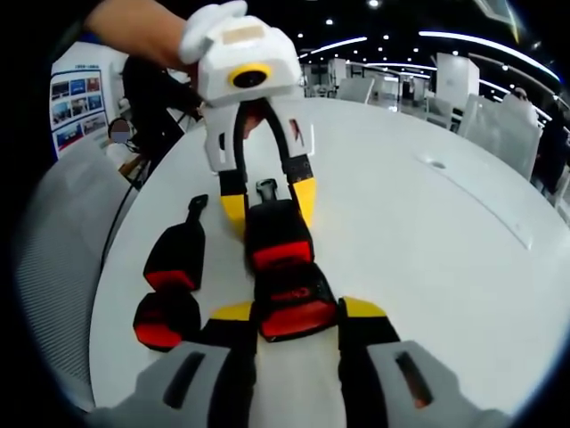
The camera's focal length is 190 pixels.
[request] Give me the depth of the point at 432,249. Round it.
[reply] about 15 cm
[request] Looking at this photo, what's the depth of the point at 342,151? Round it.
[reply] about 36 cm
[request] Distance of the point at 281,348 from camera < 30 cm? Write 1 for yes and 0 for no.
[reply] 1
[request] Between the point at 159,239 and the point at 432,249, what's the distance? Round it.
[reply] about 27 cm
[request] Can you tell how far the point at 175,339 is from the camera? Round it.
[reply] about 8 cm
